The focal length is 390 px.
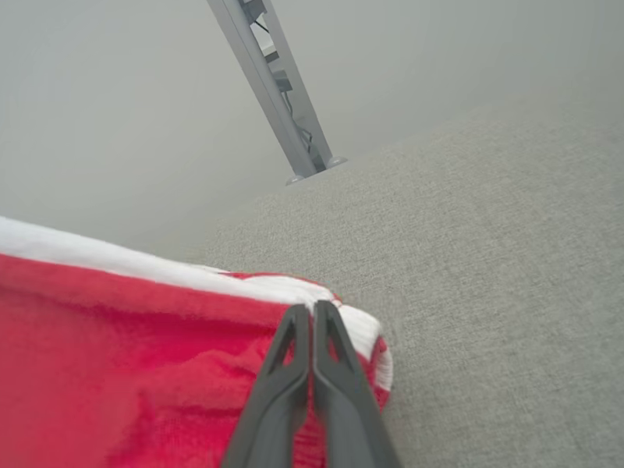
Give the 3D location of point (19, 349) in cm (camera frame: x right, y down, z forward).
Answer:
(-12.9, 5.0, 15.9)

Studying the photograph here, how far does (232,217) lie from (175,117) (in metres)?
0.330

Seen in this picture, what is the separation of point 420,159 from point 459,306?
0.528 ft

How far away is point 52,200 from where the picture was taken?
676mm

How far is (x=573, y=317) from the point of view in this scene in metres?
0.156

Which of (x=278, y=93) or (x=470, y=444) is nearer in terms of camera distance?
(x=470, y=444)

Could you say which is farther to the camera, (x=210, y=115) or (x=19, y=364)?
(x=210, y=115)

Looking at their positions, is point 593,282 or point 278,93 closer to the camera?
point 593,282

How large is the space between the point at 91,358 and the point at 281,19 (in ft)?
1.745

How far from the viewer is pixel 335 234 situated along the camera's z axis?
0.266 meters

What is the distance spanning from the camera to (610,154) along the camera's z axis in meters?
0.229

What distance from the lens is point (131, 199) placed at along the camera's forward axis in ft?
2.242

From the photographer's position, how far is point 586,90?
300mm

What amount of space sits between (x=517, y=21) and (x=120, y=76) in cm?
56.3

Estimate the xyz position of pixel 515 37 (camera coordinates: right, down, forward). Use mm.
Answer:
(285, -274, 573)

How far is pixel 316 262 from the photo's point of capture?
0.814 feet

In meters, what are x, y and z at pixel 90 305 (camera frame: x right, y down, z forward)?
(-0.089, 0.029, 0.150)

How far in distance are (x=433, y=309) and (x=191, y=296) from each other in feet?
0.372

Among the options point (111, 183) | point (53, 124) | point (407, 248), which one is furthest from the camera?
point (111, 183)

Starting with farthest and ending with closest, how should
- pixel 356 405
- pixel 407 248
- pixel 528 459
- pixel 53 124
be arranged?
pixel 53 124
pixel 407 248
pixel 528 459
pixel 356 405

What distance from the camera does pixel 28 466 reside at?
144mm

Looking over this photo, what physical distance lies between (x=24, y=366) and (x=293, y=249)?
16.6 cm

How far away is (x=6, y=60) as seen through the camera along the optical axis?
1.809 ft
